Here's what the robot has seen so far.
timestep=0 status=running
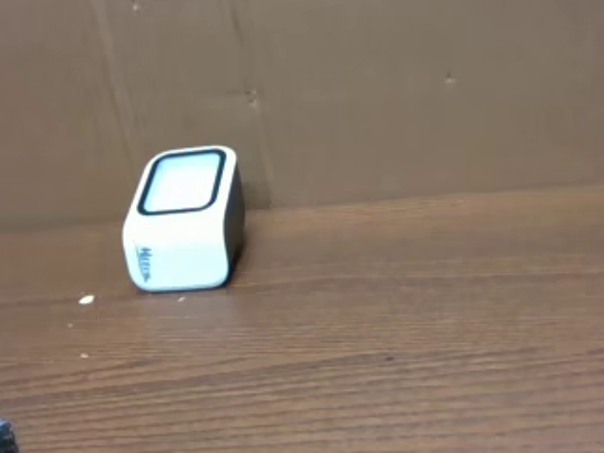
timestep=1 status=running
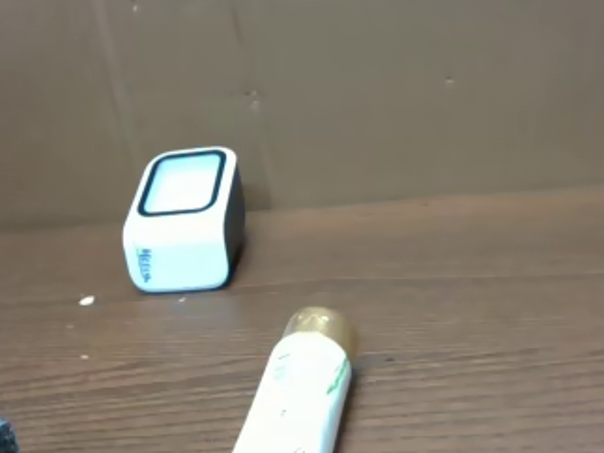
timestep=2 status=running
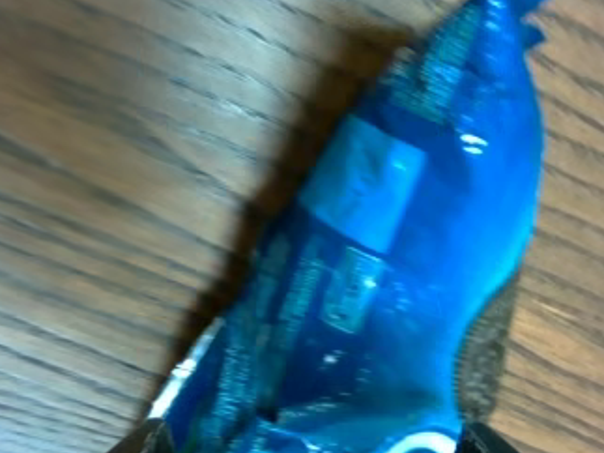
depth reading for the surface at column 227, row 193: 12.4 cm
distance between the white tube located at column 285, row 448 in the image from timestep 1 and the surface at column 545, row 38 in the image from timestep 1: 43.3 cm
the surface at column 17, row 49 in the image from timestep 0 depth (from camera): 63.1 cm
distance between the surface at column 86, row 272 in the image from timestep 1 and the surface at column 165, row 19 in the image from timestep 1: 25.7 cm
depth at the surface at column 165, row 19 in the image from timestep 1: 59.3 cm
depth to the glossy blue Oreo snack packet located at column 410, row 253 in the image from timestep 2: 11.0 cm
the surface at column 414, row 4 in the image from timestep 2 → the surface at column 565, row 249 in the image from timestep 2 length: 7.3 cm
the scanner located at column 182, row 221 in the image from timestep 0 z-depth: 50.4 cm
